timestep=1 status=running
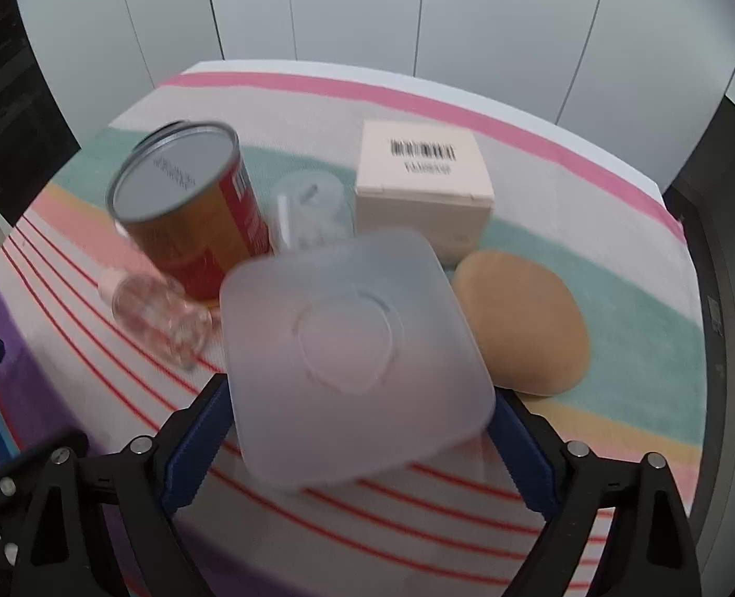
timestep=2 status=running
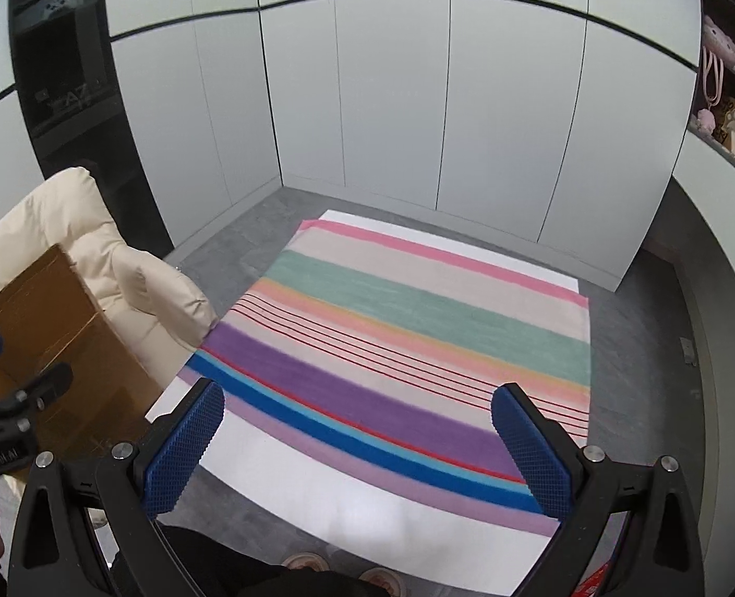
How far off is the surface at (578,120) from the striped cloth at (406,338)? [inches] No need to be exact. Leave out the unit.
40

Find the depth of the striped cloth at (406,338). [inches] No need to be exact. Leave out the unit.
18

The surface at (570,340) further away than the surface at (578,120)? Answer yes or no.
no

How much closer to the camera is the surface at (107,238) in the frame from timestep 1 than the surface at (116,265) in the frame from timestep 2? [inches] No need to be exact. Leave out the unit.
14

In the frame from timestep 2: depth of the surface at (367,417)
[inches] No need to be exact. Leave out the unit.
15

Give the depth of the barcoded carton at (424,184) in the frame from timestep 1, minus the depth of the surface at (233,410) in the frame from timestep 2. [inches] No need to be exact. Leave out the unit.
-10

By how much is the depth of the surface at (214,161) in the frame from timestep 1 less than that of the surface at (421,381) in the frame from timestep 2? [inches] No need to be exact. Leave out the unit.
12

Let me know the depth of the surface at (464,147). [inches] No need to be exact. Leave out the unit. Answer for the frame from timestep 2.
44

